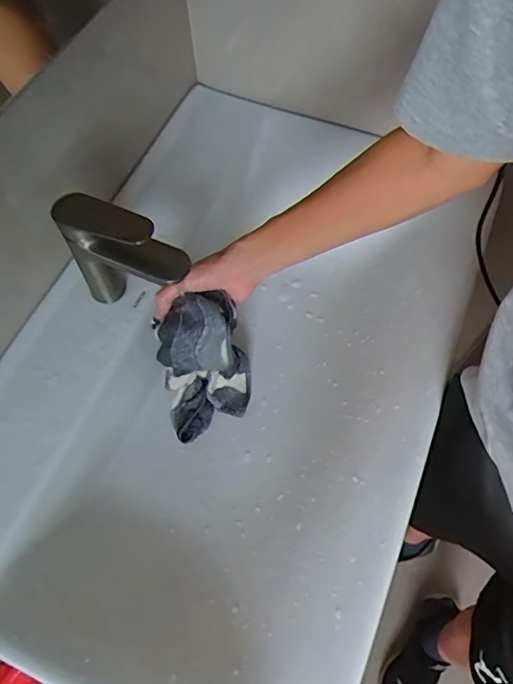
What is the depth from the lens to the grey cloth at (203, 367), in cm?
66.8
